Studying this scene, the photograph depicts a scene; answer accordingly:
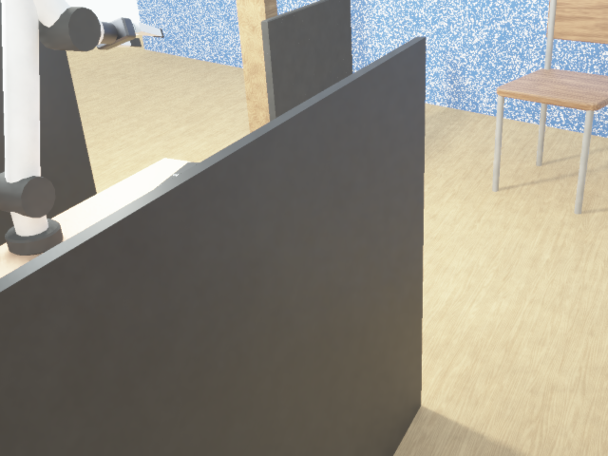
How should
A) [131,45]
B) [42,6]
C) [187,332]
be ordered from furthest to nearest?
[131,45], [42,6], [187,332]

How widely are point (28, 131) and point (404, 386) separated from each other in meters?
1.02

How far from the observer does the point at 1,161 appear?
177.6 centimetres

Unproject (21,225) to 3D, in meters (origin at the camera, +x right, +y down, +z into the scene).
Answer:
(-0.575, -0.005, 1.396)

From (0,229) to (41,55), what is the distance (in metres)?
0.47

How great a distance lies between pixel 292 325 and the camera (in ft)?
3.51

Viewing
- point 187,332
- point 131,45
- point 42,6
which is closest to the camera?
point 187,332

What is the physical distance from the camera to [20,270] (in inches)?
23.97

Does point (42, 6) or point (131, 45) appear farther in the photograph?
point (131, 45)

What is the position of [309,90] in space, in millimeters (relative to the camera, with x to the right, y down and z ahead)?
(23, -601, 3008)

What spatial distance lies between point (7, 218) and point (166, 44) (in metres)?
4.65

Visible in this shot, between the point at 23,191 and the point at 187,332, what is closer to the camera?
the point at 187,332

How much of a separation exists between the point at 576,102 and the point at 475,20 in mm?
1417

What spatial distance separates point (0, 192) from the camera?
1369 mm

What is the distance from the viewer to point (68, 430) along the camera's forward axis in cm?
67.4

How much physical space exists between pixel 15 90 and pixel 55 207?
0.69 meters

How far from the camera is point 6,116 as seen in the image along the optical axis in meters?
1.34

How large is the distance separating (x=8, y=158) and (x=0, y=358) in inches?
34.34

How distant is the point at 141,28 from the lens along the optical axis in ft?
4.98

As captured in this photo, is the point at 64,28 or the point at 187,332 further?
the point at 64,28

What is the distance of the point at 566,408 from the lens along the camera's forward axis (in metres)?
1.78

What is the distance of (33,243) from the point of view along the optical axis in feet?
4.56

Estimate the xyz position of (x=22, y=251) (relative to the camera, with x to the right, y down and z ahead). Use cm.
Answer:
(-57.2, 4.7, 139.5)
